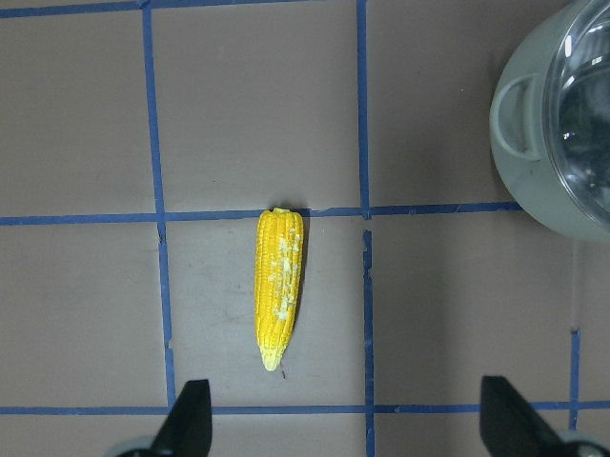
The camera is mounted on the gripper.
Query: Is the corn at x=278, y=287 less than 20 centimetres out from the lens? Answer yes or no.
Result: no
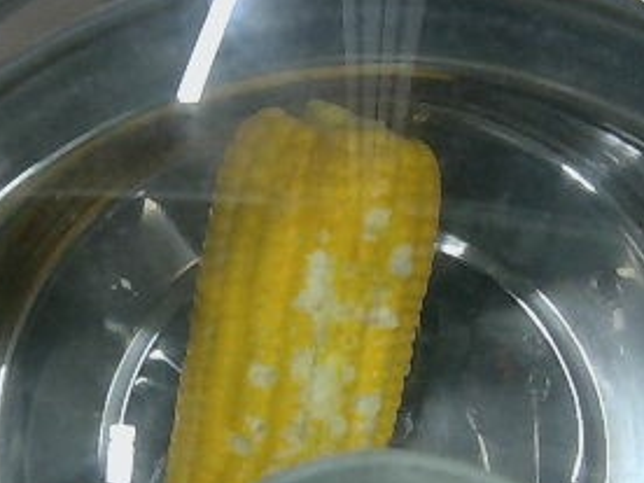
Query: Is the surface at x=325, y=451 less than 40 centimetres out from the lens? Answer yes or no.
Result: yes
